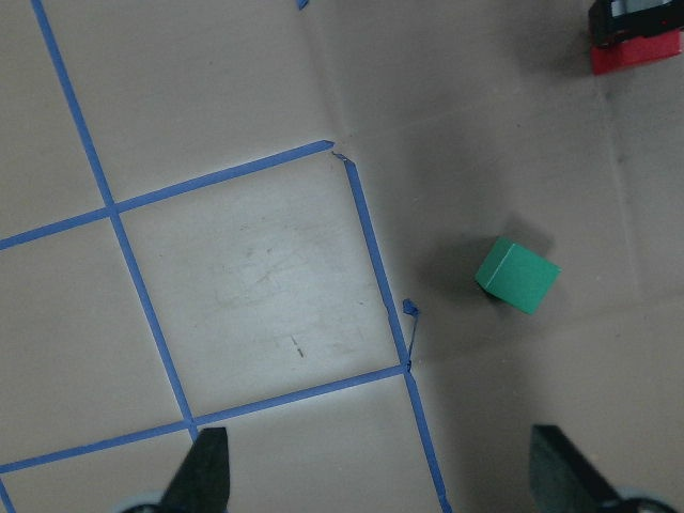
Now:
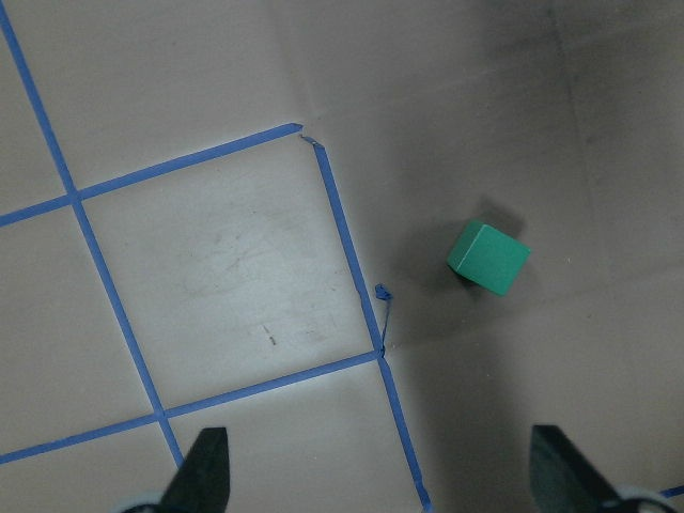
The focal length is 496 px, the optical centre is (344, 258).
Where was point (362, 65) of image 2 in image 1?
[394, 84]
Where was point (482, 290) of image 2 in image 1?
[510, 307]
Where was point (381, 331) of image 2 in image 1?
[407, 346]
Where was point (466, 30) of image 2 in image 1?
[498, 50]
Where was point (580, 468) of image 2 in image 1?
on the gripper
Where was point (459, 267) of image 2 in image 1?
[487, 285]
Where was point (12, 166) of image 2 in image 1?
[54, 179]
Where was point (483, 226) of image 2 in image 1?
[512, 244]
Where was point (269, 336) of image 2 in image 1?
[297, 348]
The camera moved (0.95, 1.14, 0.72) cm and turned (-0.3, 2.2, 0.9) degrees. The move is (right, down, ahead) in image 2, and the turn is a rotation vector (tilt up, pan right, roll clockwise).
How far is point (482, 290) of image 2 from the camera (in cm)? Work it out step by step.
In image 1: (510, 307)
Lens distortion: small
With the camera's turn undone = (510, 307) rotated by (0.3, -2.2, -0.9) degrees = (490, 301)
Shift in y = 301 - 290 = 11 px
Pixels from centre = 301 - 258 = 43 px
Depth = (focal length * move down - pixels from centre * move ahead) / shift = (496 * 1.14 - 43 * 0.72) / 11 = (565.44 - 30.96) / 11 = 534.48 / 11 = 48.6 cm
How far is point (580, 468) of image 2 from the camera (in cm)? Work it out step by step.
In image 1: it moves with the camera, so can't triangulate
Depth by eye: about 11.8 cm
